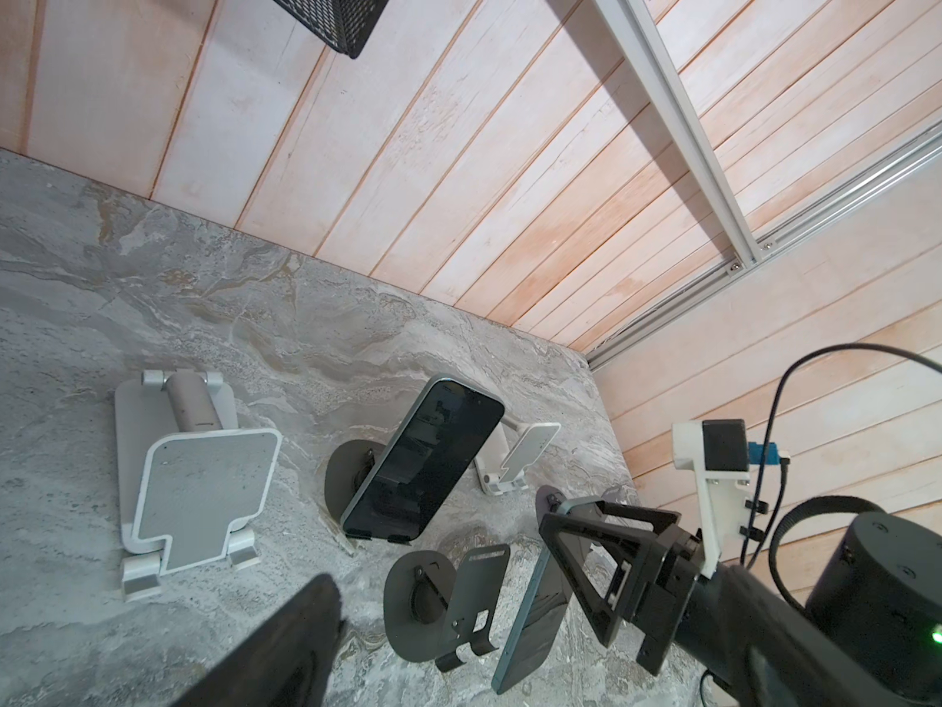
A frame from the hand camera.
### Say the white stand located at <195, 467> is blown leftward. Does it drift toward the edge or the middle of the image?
the edge

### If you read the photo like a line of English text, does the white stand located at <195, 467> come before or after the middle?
before

